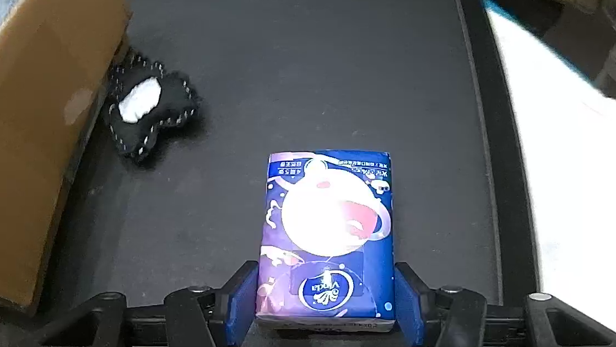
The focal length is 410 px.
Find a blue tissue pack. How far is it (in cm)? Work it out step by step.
Position in the image: (326, 244)
Endpoints: (325, 330), (326, 150)
Apparent span = sqrt((326 - 325)^2 + (330 - 150)^2) = 180 px
Real span ≈ 6.6 cm
Distance = focal length * real span / apparent span = 410 * 6.6 / 180 = 15.0 cm
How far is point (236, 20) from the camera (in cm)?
25.9
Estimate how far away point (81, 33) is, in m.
0.189
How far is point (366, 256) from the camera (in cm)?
13.5
